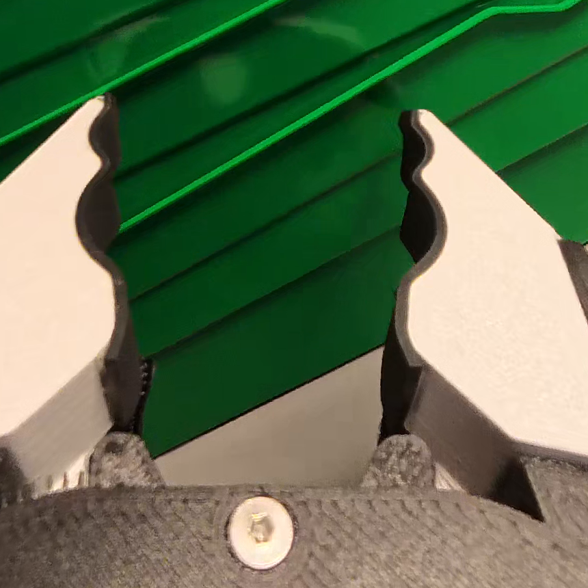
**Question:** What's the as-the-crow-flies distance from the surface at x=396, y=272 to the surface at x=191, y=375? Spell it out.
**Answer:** eighty-one millimetres

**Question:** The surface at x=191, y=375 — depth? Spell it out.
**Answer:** two hundred seven millimetres

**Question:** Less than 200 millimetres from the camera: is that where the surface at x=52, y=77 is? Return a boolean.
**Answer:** true

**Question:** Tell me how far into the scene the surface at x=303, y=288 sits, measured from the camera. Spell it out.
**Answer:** one hundred ninety-two millimetres

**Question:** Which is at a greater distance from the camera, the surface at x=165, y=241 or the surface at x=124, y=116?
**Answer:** the surface at x=165, y=241

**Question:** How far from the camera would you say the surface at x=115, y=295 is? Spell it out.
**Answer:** seventy-nine millimetres

